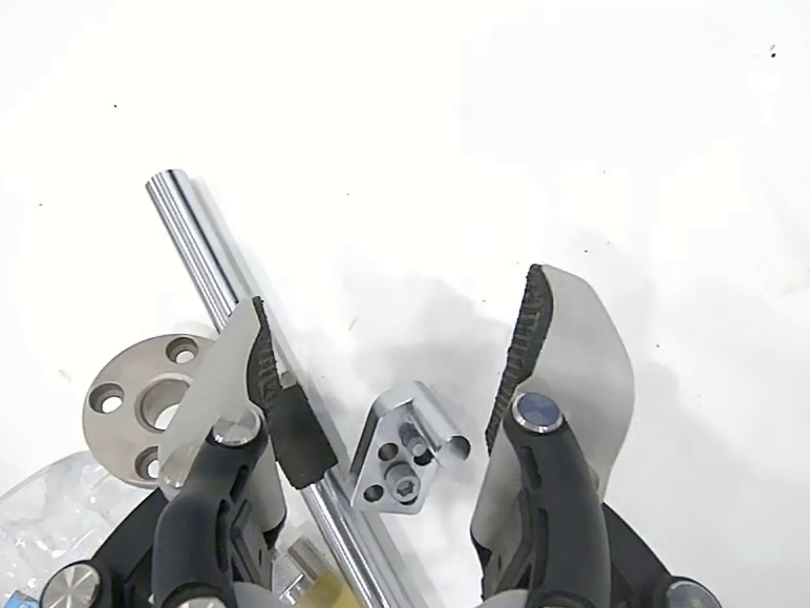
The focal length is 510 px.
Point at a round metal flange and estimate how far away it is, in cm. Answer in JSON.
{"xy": [133, 402], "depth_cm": 17.4}
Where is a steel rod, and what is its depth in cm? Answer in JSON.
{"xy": [206, 260], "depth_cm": 17.9}
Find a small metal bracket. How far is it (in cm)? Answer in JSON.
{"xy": [391, 467], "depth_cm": 15.3}
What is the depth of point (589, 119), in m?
0.135
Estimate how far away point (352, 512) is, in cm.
17.1
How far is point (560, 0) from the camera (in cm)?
13.4
